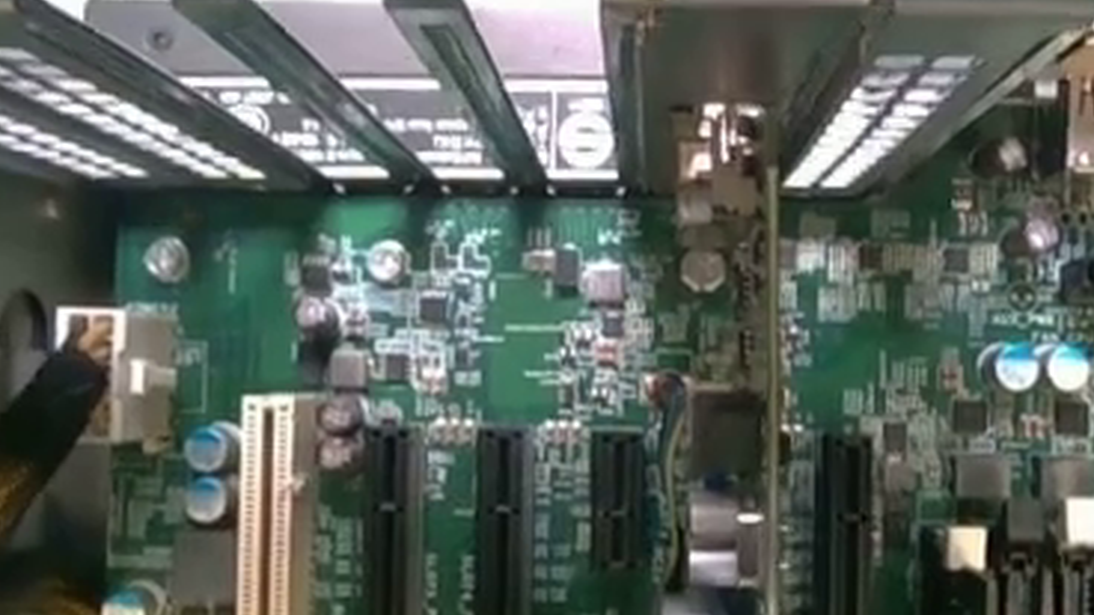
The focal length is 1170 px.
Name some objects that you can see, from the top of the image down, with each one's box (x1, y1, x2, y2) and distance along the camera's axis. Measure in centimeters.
1. silver capacitor: [978, 342, 1040, 395]; 20.8 cm
2. black PCIe slot: [589, 428, 648, 570]; 21.1 cm

